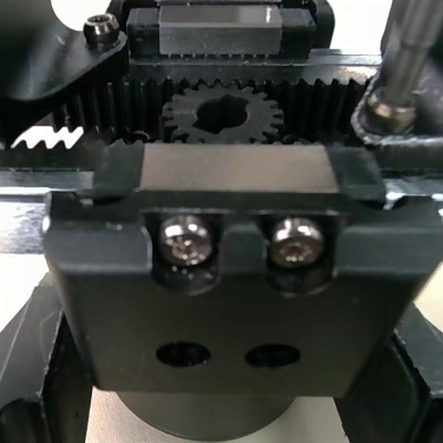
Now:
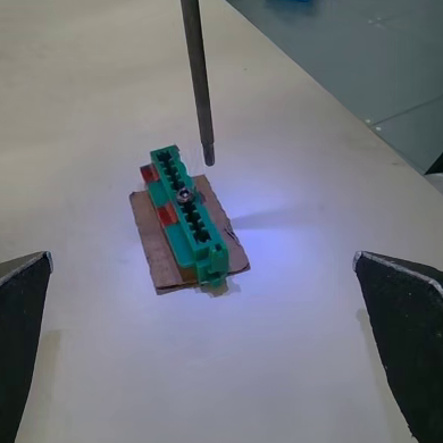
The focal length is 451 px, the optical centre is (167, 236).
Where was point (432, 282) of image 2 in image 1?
on the gripper
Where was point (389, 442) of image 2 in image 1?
out of view
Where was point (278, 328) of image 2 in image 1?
out of view
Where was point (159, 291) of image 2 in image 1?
out of view
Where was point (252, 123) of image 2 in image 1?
out of view
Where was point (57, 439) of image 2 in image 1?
out of view
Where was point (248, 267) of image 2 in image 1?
out of view
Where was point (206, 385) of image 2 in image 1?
out of view
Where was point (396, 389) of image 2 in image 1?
on the gripper
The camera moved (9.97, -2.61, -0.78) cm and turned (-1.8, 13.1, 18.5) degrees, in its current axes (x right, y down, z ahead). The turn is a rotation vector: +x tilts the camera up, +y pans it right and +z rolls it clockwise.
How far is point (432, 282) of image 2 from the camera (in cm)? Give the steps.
Same point in image 1: it moves with the camera, so can't triangulate
Depth by eye ~ 7.5 cm
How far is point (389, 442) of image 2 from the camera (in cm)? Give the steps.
Same point in image 1: out of view, so can't triangulate
Depth by eye ~ 9.7 cm
